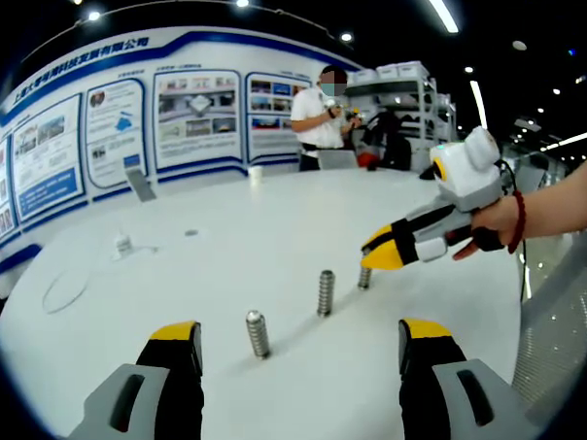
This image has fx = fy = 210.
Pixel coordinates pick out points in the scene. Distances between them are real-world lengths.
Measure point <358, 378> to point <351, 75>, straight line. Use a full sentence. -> Point <358, 378> and point <351, 75> sit about 3.09 m from each other.
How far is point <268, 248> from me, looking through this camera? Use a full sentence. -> Point <268, 248> sits 0.37 m from the camera.
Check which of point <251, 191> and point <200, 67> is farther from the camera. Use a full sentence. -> Ranking point <251, 191> and point <200, 67> by depth, the farther comes out as point <200, 67>.
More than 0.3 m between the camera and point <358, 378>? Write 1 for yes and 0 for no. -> 0
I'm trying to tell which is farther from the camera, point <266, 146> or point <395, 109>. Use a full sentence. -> Of point <266, 146> and point <395, 109>, the one sitting further away is point <395, 109>.
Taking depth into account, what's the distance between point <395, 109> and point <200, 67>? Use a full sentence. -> The straight-line distance between point <395, 109> and point <200, 67> is 3.29 m.
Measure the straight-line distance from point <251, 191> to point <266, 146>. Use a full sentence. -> The straight-line distance between point <251, 191> and point <266, 146> is 1.71 m.
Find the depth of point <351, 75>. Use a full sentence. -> Judging by eye, point <351, 75> is 2.25 m from the camera.
